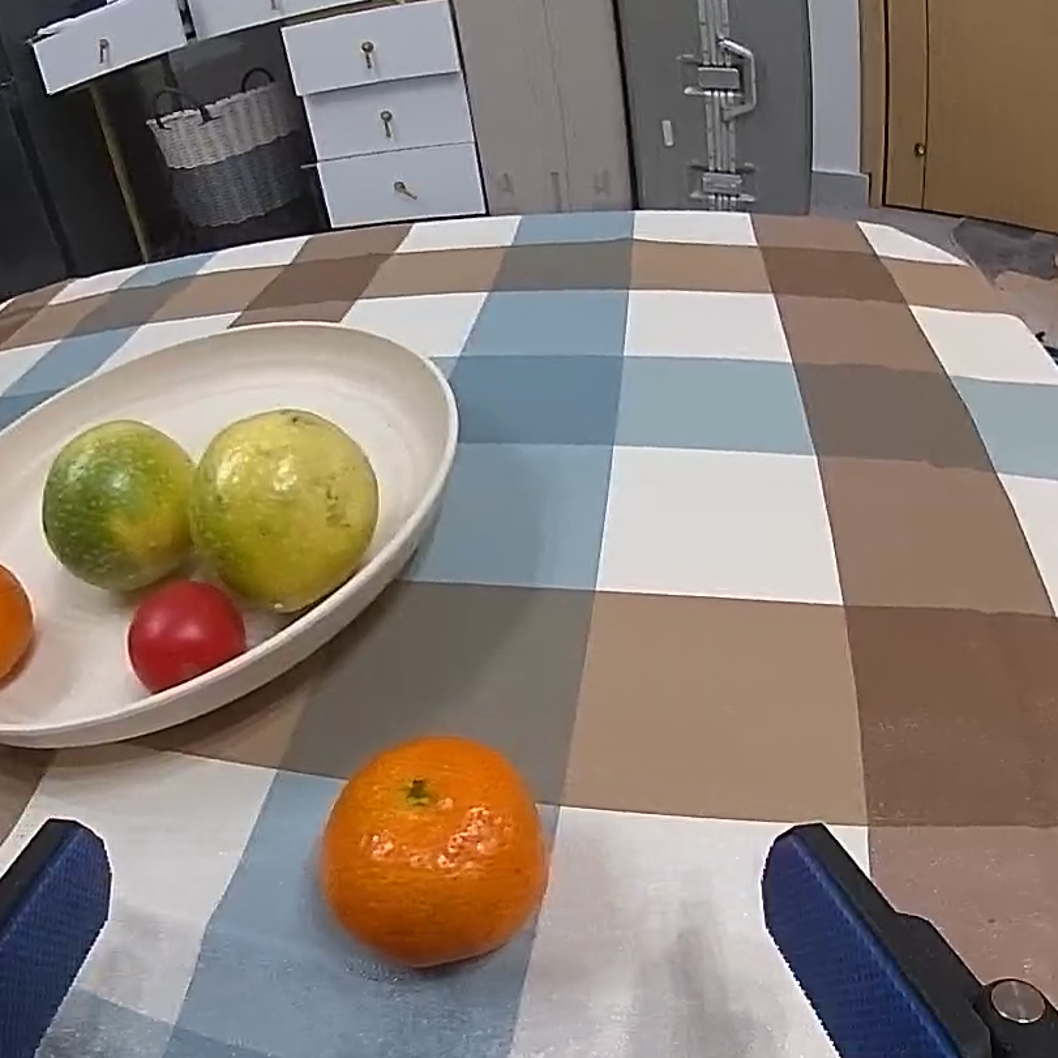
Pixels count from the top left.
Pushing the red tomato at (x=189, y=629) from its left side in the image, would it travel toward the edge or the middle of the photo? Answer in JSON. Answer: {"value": "the middle"}
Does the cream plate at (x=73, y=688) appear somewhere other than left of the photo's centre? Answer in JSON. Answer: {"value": "no"}
